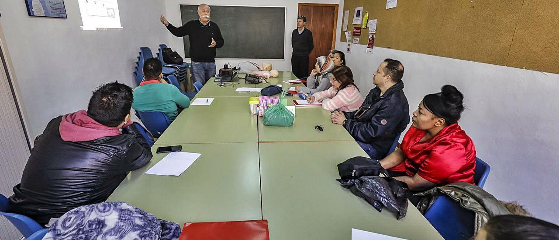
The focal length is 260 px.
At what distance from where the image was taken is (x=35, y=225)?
1018mm

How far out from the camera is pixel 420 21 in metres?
3.00

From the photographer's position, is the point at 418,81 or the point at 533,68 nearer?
the point at 533,68

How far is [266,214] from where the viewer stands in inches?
42.3

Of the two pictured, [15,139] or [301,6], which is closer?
[15,139]

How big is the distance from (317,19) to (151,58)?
4.68 metres

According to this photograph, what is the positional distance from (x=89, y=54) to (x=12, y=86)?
1.58m

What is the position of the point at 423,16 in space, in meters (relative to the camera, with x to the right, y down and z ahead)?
(1.66, -1.19, 2.95)

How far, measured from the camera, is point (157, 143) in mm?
1695

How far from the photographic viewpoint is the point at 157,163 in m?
1.43

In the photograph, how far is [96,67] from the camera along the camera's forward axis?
3.48 metres

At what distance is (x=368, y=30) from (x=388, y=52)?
854mm

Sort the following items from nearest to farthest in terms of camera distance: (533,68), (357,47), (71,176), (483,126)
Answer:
1. (71,176)
2. (533,68)
3. (483,126)
4. (357,47)

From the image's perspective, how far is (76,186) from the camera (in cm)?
117

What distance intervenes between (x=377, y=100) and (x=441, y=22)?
134 cm

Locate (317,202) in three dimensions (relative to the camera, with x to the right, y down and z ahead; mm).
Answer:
(173, 372, 1156)

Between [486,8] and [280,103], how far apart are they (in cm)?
189

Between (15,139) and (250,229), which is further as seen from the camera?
(15,139)

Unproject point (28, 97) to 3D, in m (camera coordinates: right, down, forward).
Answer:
(-2.24, -0.20, 2.29)

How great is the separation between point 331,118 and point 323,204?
126 cm

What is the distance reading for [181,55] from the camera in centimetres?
632

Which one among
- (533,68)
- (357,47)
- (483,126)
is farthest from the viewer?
(357,47)

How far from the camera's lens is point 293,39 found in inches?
224
